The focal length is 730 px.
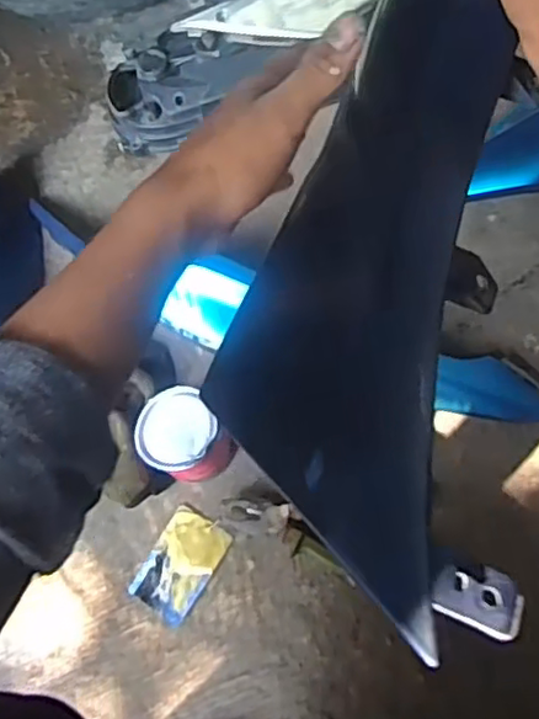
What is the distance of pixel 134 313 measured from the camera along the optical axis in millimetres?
323

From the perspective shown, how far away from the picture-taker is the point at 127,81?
80.8 cm

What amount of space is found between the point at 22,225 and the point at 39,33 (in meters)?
0.295

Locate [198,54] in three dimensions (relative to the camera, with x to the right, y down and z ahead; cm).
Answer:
(-7.8, -33.5, 78.0)

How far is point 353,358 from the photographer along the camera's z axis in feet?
0.818

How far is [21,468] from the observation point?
0.277 metres

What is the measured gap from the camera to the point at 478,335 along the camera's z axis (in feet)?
2.311

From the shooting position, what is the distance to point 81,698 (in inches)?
26.00

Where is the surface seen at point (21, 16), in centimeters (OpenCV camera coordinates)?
(-31.6, -43.8, 91.9)

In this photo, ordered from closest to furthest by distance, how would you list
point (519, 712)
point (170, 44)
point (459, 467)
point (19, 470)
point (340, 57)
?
point (19, 470), point (340, 57), point (519, 712), point (459, 467), point (170, 44)

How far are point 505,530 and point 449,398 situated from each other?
0.122 meters

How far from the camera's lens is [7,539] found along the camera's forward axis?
27.3 centimetres

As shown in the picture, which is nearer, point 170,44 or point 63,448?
point 63,448

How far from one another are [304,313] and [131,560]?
480 mm

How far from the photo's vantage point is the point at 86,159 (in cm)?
85.0

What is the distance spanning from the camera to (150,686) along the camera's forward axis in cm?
65.6

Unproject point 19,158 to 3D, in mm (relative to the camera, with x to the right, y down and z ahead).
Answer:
(-292, -237, 860)

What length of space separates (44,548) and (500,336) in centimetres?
52.9

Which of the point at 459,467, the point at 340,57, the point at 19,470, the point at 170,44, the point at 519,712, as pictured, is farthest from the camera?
the point at 170,44

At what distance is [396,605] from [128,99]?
73.3 centimetres

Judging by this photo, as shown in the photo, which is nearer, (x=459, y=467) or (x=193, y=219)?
(x=193, y=219)

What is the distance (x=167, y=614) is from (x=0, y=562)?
0.425 meters

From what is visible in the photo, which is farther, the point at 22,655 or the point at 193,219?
the point at 22,655
